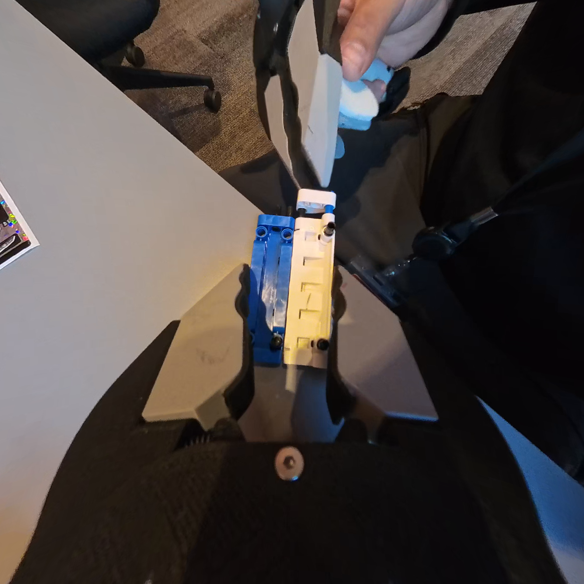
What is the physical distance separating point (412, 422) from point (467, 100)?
1.216ft

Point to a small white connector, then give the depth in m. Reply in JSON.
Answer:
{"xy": [316, 199], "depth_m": 0.146}

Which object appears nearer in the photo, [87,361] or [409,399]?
[409,399]

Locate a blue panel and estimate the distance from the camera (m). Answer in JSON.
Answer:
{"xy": [268, 284], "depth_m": 0.144}

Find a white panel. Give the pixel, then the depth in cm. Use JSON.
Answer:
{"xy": [311, 284], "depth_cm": 14.1}

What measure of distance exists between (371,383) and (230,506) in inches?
1.74

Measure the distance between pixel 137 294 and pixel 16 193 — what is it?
11.1 cm

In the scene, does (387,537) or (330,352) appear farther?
(330,352)

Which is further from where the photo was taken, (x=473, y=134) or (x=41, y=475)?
(x=473, y=134)

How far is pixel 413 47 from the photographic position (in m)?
0.176

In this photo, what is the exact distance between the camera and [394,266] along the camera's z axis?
0.836 feet

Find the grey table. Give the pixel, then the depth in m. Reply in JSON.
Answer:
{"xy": [110, 189], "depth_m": 0.164}

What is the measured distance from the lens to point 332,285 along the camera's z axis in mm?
137

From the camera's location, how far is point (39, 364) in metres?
0.141

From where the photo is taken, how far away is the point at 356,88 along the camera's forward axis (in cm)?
15.7

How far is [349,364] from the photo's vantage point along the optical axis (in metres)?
0.075

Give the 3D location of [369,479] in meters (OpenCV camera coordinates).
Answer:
(0.015, 0.036, 0.048)

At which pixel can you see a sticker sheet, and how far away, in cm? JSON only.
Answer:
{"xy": [12, 234], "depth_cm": 15.7}

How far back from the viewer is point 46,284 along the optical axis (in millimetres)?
151

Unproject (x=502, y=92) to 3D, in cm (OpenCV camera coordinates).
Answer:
(16.0, -15.2, 18.7)

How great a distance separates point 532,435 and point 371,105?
0.307 m

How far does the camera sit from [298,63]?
147 mm
